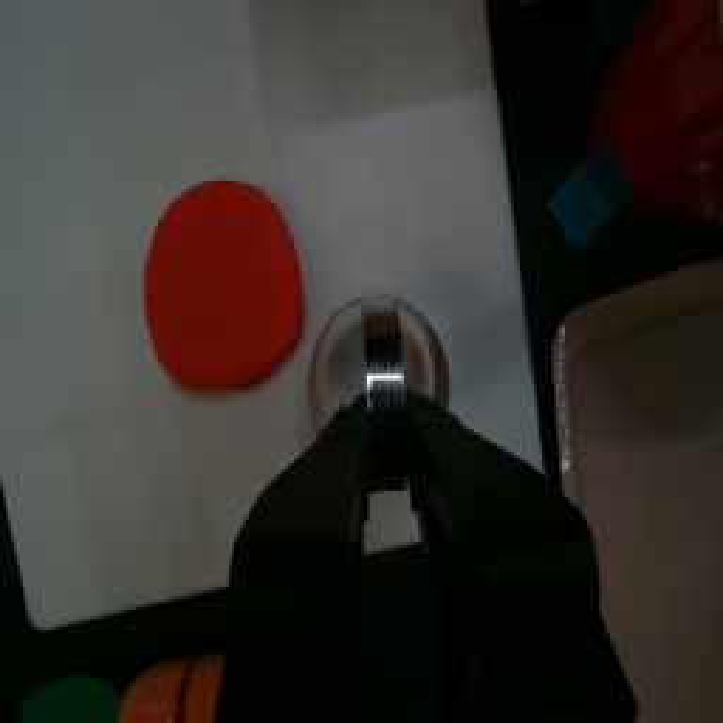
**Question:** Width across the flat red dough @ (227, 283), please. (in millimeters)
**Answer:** I'd estimate 79 mm.

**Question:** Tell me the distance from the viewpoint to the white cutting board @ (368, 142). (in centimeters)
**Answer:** Roughly 21.7 cm from the viewpoint.

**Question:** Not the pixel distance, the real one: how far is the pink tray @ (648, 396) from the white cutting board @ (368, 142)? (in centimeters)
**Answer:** Roughly 18.0 cm.

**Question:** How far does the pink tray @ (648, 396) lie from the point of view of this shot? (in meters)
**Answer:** The camera is 0.236 m from the pink tray @ (648, 396).

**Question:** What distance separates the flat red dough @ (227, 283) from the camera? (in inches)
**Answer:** I'd say 8.6 in.

